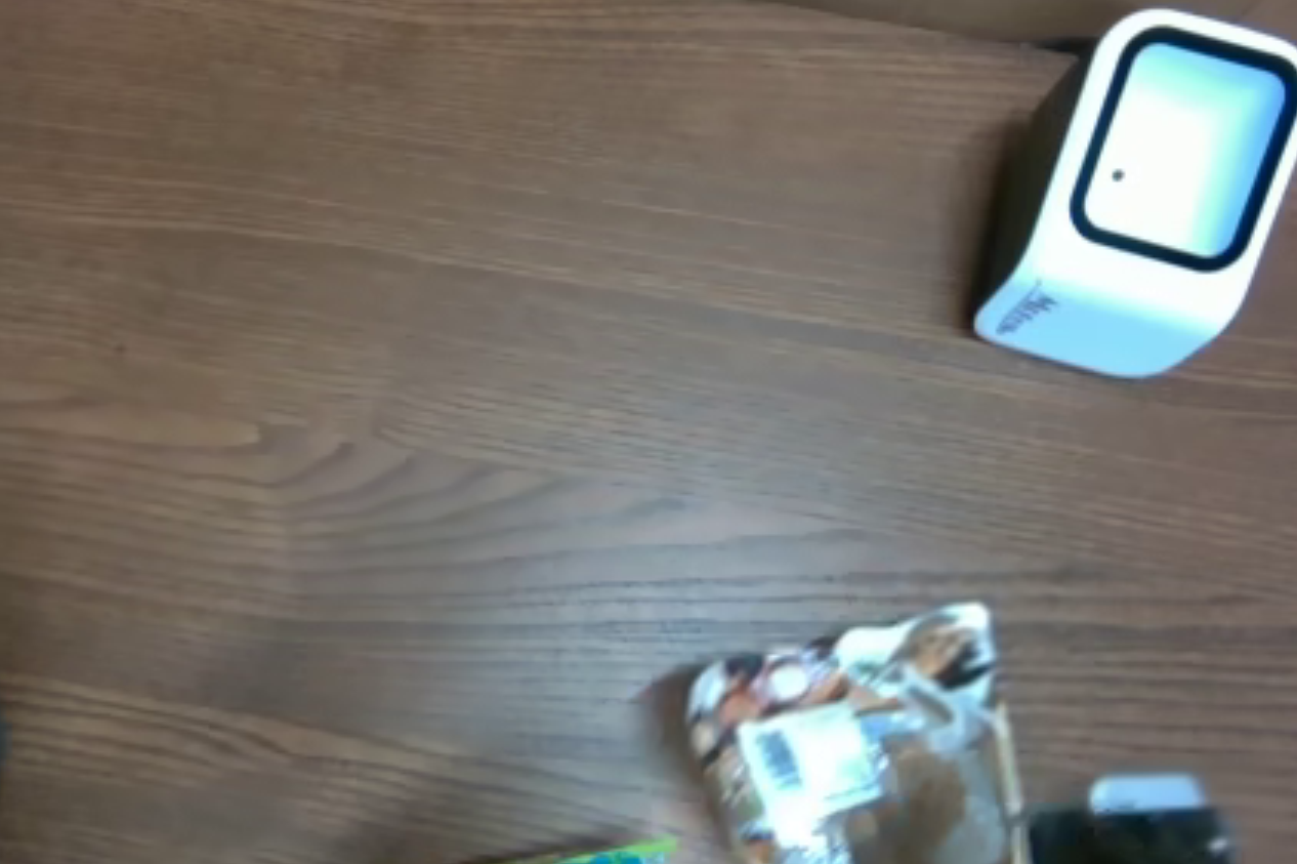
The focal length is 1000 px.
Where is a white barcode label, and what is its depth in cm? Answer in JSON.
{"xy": [806, 754], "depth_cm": 38.5}
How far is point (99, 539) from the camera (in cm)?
43.1
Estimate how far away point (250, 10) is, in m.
0.48
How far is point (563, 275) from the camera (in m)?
0.46
